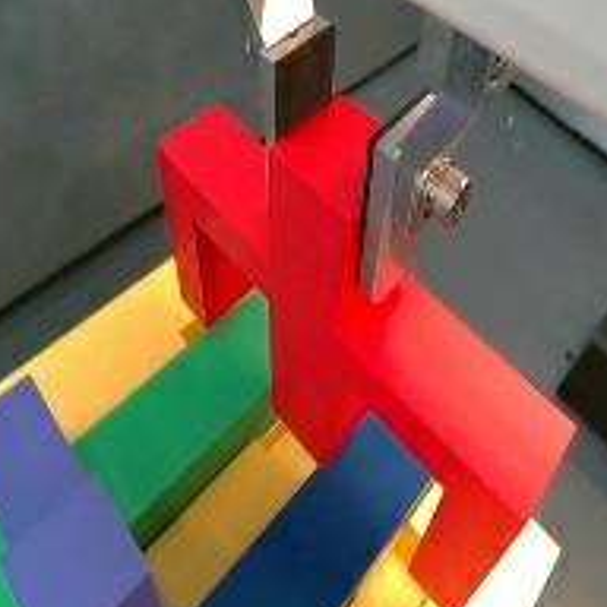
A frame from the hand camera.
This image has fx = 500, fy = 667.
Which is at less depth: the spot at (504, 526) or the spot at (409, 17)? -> The spot at (504, 526)
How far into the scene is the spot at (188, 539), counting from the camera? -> 21.4 cm
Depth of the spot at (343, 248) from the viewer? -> 13.1 cm
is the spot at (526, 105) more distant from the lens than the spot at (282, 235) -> Yes
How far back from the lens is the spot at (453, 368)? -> 14.6 cm
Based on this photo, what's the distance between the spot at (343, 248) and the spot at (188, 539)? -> 13.5 cm
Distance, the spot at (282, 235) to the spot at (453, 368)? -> 5.9 cm
